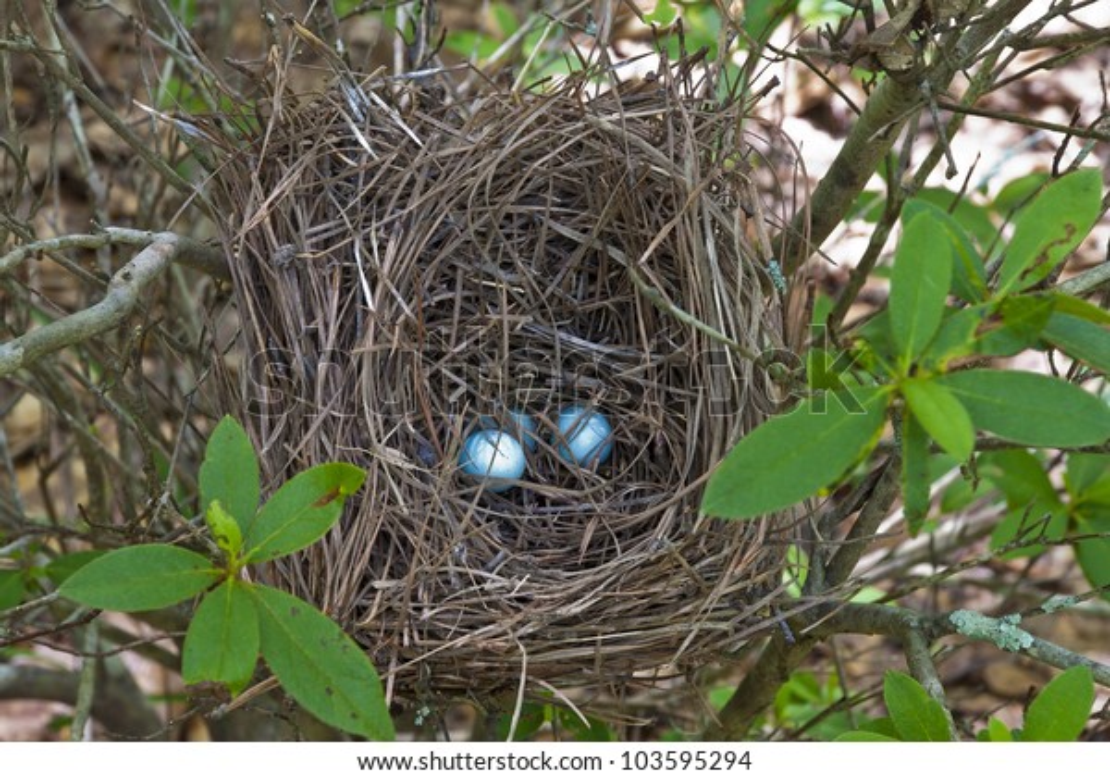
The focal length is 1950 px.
Question: the depth at the blue egg at x=493, y=459? Roughly is fine.
Answer: 71 cm.

Question: Is the camera closer to the spot at pixel x=694, y=561 than to the green leaf at x=796, y=454?
Answer: No.

Question: Depth of the spot at pixel x=494, y=435 from the viewer? Roughly is fine.
Answer: 73 cm.

Question: What depth would a depth sensor at the camera report for the spot at pixel x=420, y=583? Roughly is fine.
Answer: 67 cm.

